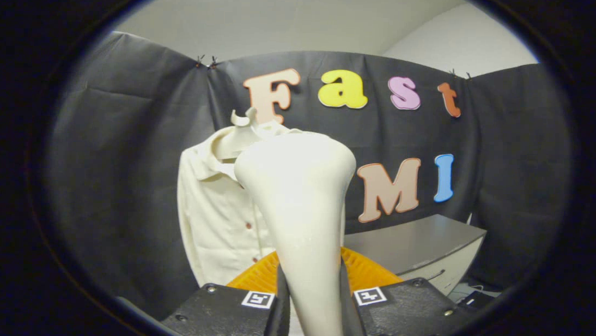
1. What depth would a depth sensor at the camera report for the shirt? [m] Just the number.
0.357
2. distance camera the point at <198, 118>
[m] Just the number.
0.678
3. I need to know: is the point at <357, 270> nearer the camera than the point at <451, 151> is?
yes
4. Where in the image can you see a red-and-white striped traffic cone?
not visible
